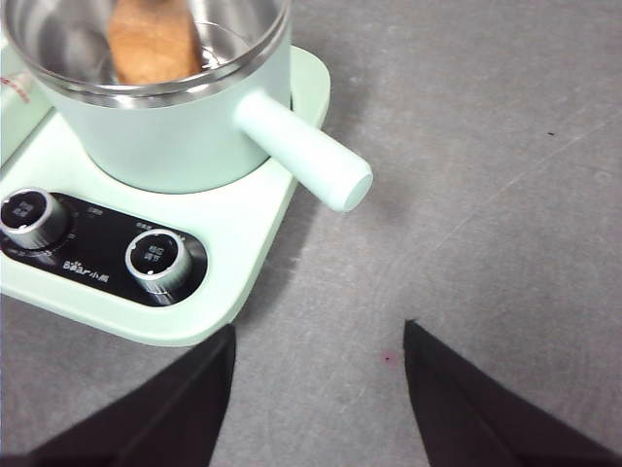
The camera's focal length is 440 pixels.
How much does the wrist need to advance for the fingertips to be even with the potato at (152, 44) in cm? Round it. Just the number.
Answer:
16
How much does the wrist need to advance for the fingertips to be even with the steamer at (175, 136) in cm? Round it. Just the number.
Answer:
15
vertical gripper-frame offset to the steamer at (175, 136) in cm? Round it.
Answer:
3 up
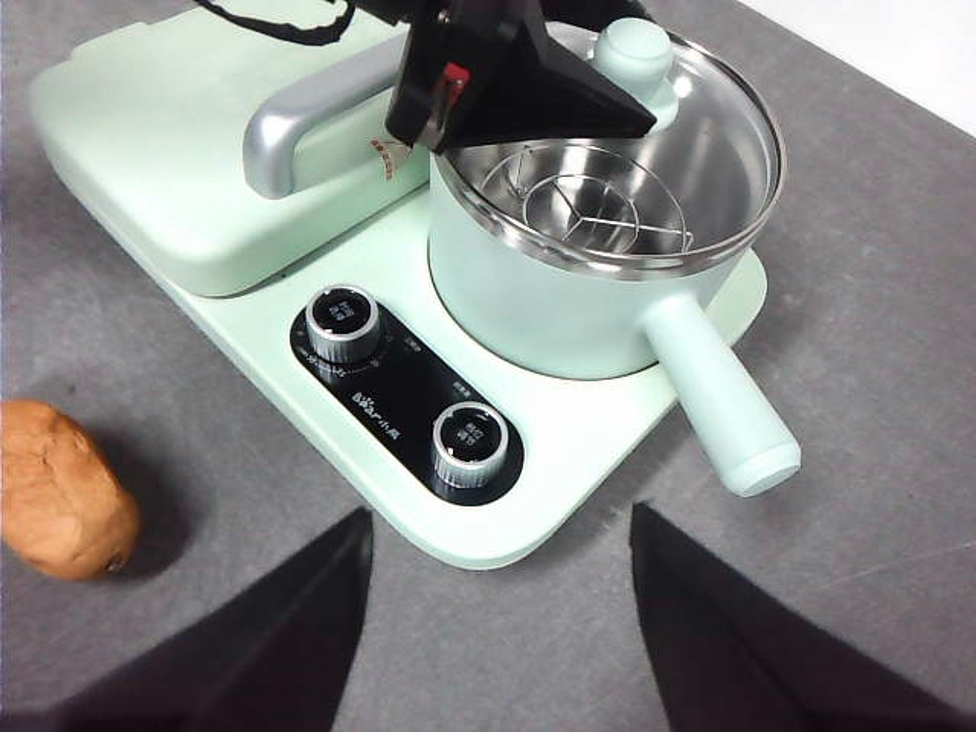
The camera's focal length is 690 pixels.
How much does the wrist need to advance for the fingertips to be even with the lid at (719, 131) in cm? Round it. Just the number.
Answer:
23
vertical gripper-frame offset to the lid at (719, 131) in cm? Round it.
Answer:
6 up
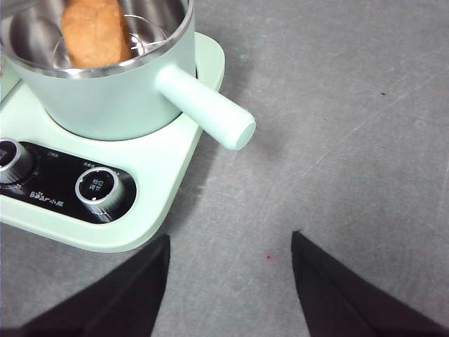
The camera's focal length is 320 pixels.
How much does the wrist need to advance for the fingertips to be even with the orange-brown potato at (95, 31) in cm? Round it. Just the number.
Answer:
16
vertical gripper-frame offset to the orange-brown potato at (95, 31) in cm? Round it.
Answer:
8 up
